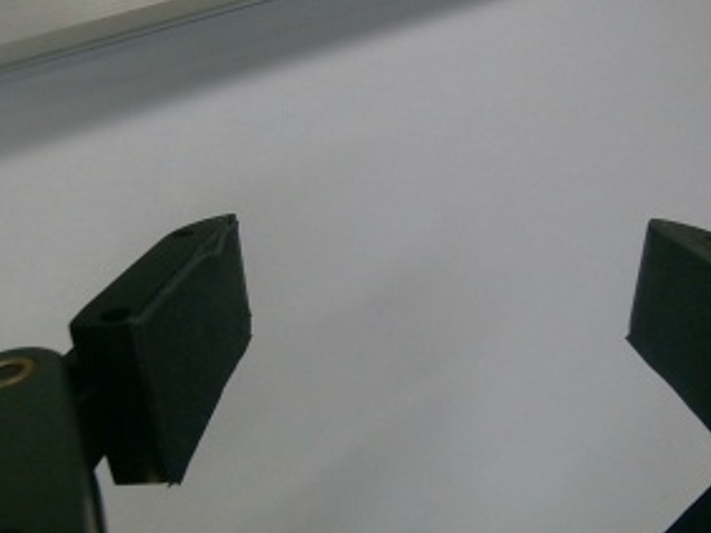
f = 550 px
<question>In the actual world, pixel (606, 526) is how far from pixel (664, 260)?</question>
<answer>12.5 centimeters</answer>
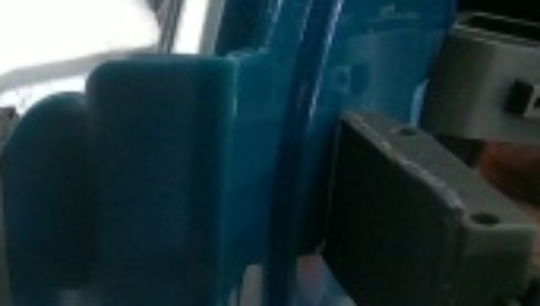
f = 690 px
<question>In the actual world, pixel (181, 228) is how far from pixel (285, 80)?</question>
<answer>2.7 centimeters</answer>
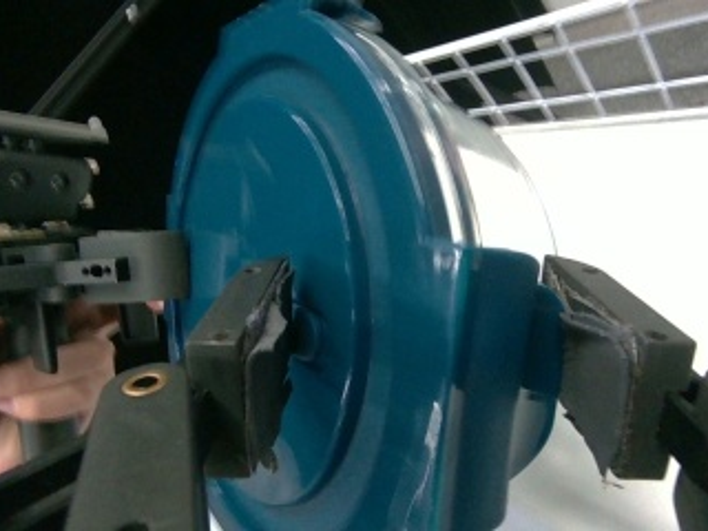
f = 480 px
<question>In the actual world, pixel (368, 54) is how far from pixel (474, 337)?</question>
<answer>5.3 centimeters</answer>
